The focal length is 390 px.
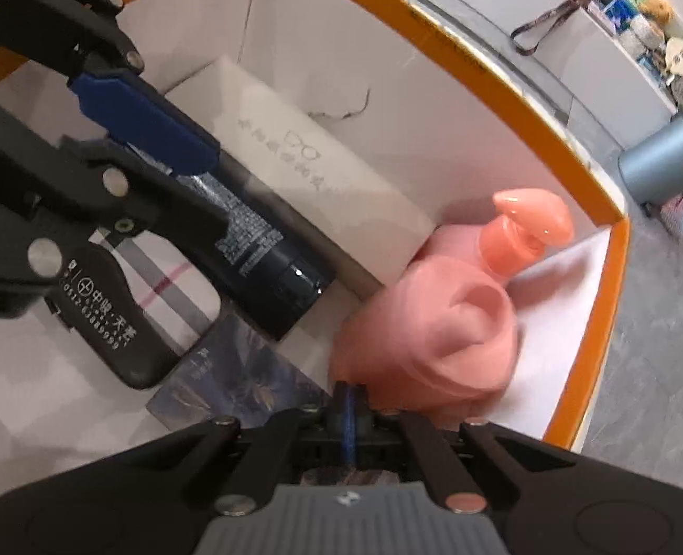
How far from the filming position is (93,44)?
0.078 metres

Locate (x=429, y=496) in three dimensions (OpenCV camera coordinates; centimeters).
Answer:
(1.4, 3.6, 5.5)

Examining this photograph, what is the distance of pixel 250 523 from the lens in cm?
4.7

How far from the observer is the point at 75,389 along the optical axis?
5.09 inches

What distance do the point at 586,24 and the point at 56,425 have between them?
1.631 m

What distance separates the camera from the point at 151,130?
103 mm

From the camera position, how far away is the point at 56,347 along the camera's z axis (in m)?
0.132

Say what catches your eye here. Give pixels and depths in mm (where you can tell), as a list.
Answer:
- dark bottle [264,254]: 173 mm
- orange-rimmed white box [463,44]
- dark-blue packet [242,380]: 152 mm
- pink container [442,332]

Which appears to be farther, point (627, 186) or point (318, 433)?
point (627, 186)

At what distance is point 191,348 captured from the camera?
0.498 feet

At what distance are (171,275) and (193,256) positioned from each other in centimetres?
1.4

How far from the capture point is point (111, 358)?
140 millimetres

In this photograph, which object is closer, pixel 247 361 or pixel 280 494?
pixel 280 494

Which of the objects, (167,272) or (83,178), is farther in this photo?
(167,272)

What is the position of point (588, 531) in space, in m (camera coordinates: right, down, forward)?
(0.037, 0.038, 0.039)

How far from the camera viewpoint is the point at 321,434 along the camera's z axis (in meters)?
0.088
